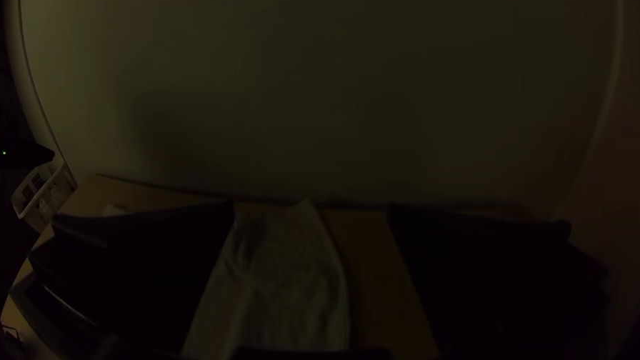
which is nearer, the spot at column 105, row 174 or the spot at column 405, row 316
The spot at column 405, row 316.
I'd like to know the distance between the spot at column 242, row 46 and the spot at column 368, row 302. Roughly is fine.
397 mm.
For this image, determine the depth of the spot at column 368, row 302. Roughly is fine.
305 mm.
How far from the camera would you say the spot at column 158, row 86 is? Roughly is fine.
350 mm.
